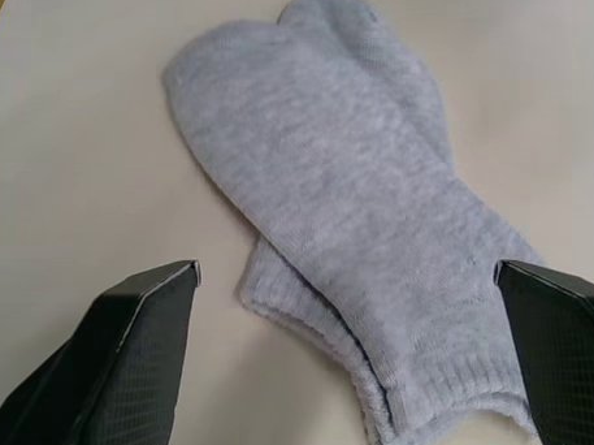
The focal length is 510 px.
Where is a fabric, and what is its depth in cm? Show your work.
Position in the image: (312, 117)
Opposite edges: (240, 22), (471, 412)
Size in the image = √((471 - 240)² + (412 - 22)²) = 453 px
Actual size ≈ 15.8 cm
Distance = focal length × actual size / size in the image = 510 × 15.8 / 453 = 17.8 cm
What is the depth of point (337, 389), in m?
0.149
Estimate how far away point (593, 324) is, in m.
0.070
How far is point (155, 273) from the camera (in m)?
0.096
